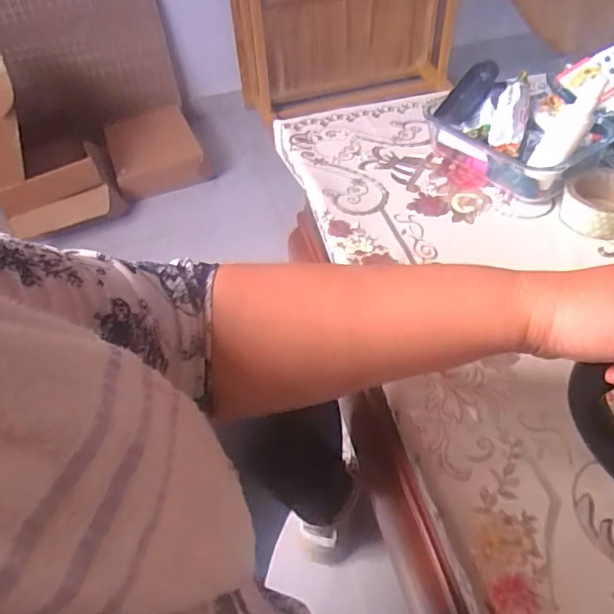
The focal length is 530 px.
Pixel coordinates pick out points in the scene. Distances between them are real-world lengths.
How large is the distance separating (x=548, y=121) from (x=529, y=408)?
350mm

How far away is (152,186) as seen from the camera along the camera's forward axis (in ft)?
5.001

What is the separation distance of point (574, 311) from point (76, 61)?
5.639 ft

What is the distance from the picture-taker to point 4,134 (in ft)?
4.100

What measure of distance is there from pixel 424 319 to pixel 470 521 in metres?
0.167

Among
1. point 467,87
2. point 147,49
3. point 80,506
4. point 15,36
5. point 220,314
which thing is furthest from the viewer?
point 147,49

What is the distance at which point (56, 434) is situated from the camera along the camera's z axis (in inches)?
8.61

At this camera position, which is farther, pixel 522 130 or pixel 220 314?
pixel 522 130

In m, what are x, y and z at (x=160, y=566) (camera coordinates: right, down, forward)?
(-0.058, 0.103, 0.241)

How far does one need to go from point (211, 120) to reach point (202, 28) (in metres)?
0.300

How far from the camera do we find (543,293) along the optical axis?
0.300 m

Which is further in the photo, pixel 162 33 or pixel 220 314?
pixel 162 33

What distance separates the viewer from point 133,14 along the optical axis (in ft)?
5.147

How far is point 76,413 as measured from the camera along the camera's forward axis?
8.88 inches

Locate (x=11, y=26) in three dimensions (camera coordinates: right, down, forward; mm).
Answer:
(-839, -803, 1477)

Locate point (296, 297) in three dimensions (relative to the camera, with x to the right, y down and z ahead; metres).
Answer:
(-0.006, -0.008, 0.342)

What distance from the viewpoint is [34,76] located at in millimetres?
1567

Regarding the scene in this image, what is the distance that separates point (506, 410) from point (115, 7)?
1648 mm

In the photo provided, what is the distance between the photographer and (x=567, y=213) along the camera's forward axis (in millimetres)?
579

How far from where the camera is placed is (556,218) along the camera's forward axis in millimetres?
589

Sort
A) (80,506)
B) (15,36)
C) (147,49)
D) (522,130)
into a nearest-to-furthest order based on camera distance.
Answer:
(80,506)
(522,130)
(15,36)
(147,49)

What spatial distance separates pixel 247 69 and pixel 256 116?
165 mm
